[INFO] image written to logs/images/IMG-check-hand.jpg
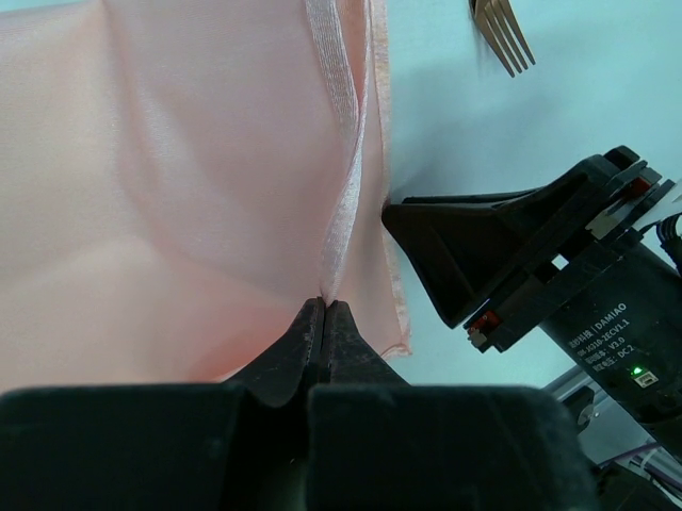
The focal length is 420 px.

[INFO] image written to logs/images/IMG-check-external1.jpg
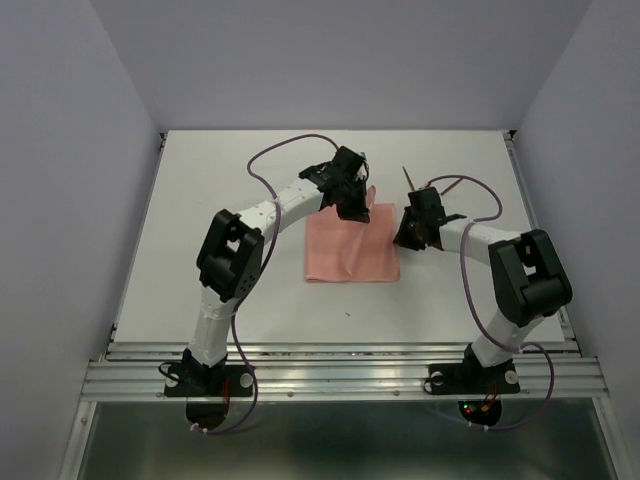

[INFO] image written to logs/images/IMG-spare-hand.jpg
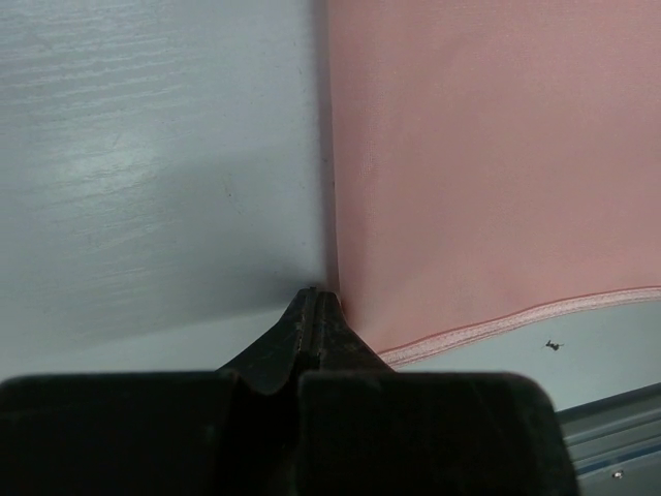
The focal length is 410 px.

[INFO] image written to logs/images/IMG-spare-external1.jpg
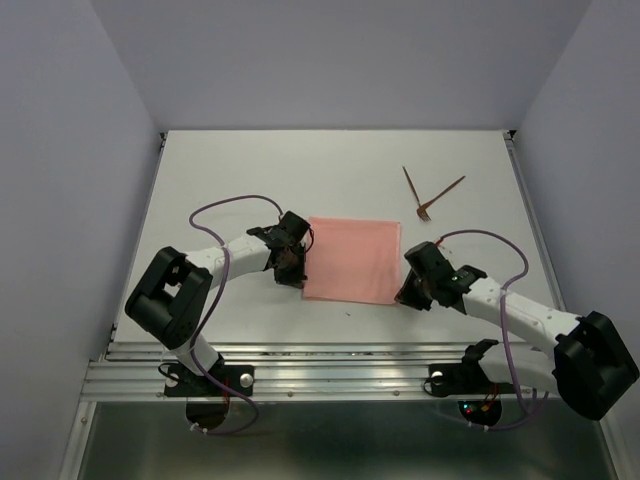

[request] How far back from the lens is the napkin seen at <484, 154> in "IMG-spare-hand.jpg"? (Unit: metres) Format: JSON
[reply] {"estimate_m": 0.134}
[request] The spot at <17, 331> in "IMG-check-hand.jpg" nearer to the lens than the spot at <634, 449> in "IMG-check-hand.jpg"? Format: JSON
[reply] {"estimate": true}
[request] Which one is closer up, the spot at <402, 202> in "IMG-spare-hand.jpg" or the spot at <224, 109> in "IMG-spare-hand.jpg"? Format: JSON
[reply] {"estimate": "spot at <224, 109> in \"IMG-spare-hand.jpg\""}
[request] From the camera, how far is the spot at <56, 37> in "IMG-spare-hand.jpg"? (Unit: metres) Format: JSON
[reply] {"estimate_m": 0.092}
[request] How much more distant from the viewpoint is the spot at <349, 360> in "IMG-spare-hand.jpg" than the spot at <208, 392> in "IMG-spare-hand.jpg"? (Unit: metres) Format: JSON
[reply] {"estimate_m": 0.049}
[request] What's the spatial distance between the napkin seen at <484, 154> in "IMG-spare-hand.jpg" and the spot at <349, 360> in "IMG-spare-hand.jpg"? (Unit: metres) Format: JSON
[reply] {"estimate_m": 0.089}
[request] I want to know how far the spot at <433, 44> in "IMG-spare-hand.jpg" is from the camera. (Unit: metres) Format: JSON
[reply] {"estimate_m": 0.112}
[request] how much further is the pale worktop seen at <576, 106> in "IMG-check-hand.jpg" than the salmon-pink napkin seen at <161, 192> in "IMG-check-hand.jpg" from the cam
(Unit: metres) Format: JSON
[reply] {"estimate_m": 0.117}
